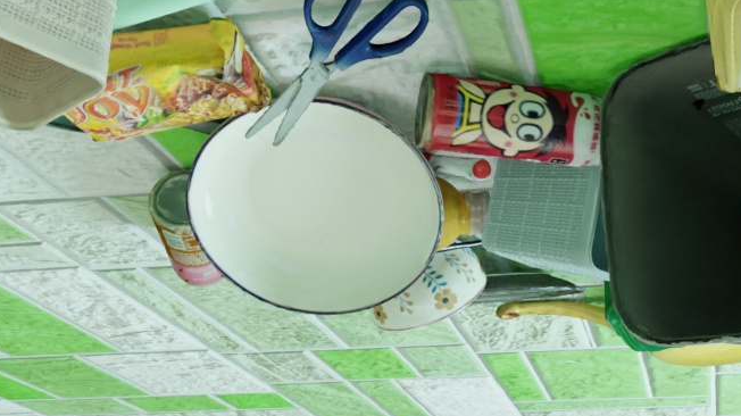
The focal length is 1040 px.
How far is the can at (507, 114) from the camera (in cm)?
73.2
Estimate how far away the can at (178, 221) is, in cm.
91.3
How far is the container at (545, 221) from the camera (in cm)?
81.4
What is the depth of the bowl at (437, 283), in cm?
96.7
